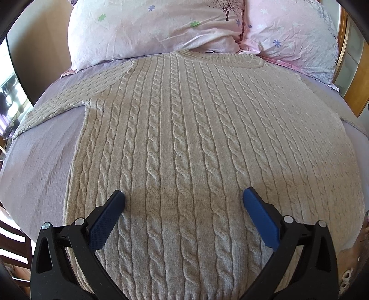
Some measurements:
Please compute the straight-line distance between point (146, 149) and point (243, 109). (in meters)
0.127 meters
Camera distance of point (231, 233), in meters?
0.091 meters
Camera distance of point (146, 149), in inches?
5.3 inches
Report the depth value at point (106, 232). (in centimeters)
7.0 centimeters
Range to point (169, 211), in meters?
0.103 meters
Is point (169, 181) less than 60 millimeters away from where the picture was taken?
no
